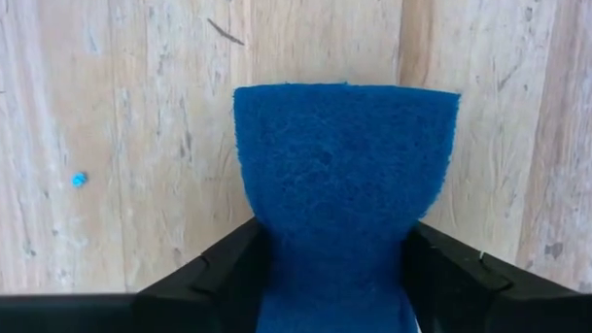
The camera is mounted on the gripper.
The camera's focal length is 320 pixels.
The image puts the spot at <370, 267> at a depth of 8.6 centimeters.
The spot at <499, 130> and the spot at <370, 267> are 5.6 centimeters apart.
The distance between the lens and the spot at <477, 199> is 9.7 centimeters.
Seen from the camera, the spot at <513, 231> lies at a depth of 9.8 centimeters.
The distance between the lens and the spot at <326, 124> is 7.5 centimeters.
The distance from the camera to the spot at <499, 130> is 9.3 centimeters.
